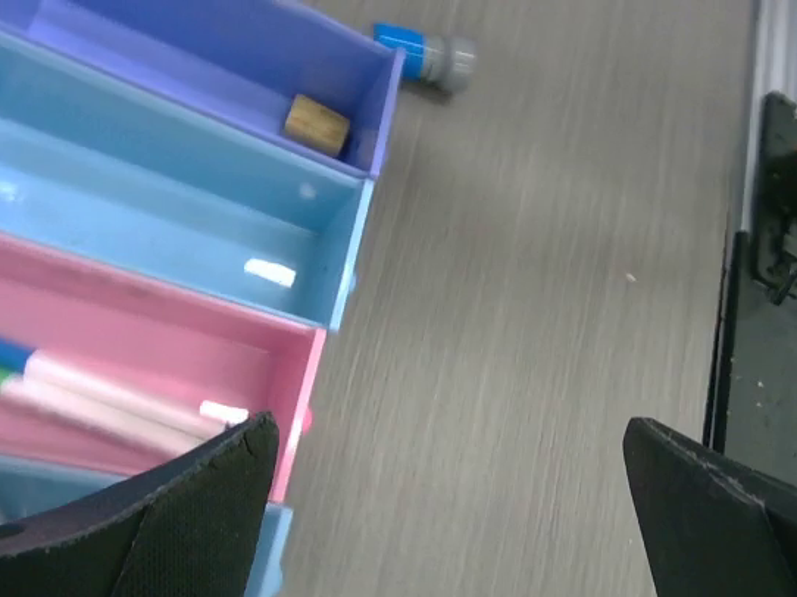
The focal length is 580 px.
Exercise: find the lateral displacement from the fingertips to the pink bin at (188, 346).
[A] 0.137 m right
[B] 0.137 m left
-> B
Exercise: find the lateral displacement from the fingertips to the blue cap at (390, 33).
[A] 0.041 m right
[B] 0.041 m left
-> B
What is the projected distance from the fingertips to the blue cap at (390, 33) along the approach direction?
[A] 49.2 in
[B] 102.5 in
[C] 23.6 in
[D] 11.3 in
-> D
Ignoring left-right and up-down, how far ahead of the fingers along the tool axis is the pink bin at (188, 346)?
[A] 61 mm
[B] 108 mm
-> B
